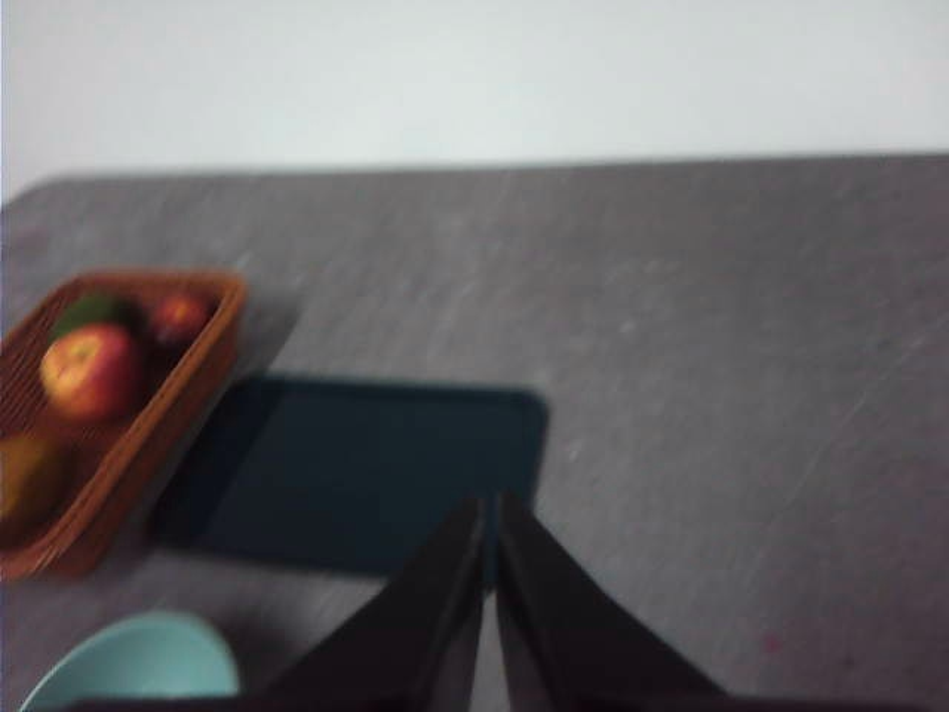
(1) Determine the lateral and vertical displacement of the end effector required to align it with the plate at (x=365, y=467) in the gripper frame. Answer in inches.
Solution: It's 3.4 inches to the left and 7.1 inches down in the gripper's frame.
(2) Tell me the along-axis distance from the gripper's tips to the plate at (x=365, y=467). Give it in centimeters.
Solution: Looks like 31.6 centimeters.
